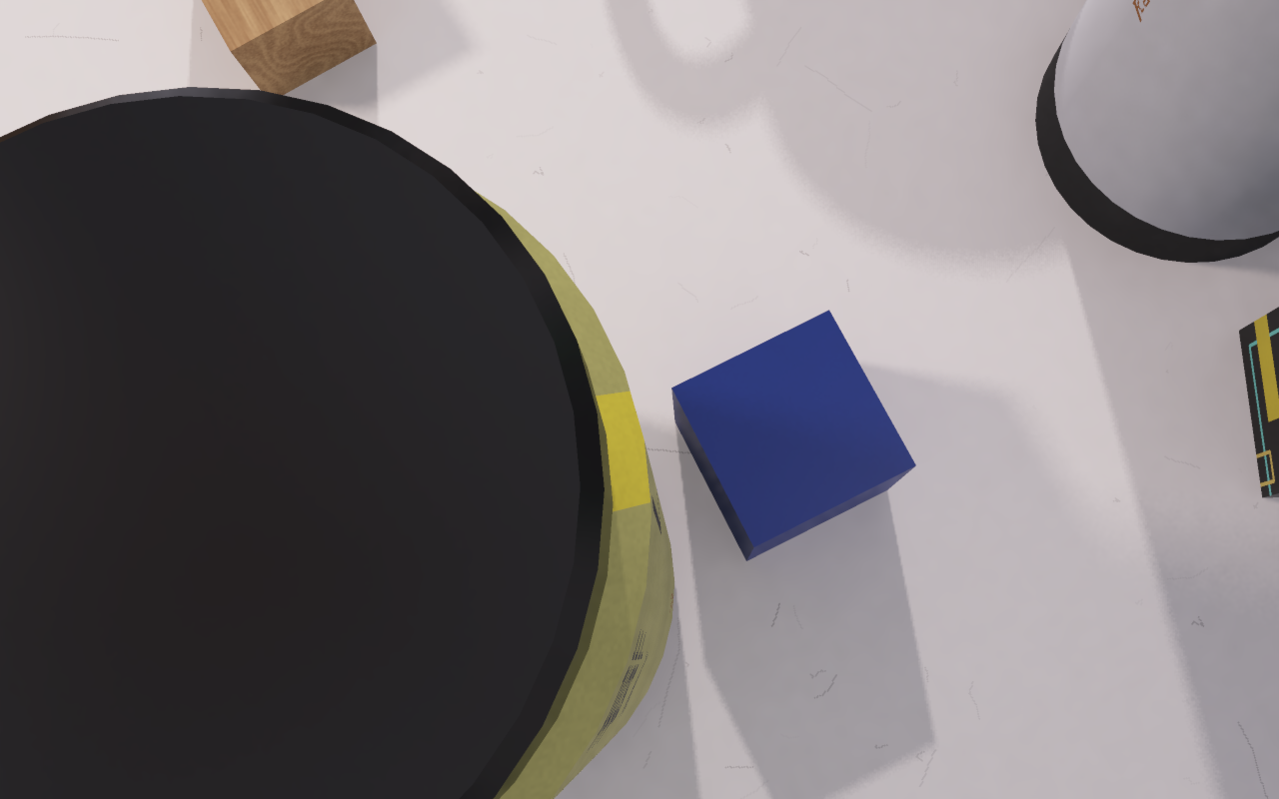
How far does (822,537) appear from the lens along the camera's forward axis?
0.830 feet

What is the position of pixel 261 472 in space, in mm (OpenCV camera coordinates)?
(-34, 7, 106)

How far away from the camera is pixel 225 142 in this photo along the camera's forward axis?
4.45 inches

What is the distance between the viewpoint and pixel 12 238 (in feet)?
0.367

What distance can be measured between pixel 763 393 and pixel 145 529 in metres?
0.139

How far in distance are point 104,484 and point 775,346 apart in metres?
0.143

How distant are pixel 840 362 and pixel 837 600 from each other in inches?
2.21

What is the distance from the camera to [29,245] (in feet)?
0.366

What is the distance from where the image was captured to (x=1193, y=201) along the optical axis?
9.16 inches

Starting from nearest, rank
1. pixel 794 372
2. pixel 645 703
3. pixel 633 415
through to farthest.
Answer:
pixel 633 415 < pixel 794 372 < pixel 645 703

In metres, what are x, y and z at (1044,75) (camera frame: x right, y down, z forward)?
(0.094, -0.075, 0.271)

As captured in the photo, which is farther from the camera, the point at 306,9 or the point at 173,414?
the point at 306,9

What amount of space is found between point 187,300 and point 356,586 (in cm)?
3.2

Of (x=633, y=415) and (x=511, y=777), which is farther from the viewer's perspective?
(x=633, y=415)

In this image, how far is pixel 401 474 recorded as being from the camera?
0.105 m

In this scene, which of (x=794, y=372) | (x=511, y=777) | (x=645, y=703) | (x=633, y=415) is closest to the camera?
(x=511, y=777)

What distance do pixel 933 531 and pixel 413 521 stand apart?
0.560 feet

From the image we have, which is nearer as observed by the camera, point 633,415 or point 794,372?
point 633,415

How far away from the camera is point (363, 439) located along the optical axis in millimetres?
106

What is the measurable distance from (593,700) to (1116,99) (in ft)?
0.560

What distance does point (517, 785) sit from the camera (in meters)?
0.115

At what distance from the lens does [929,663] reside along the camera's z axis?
246mm

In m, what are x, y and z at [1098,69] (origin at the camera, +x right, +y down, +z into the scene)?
(0.090, -0.065, 0.230)
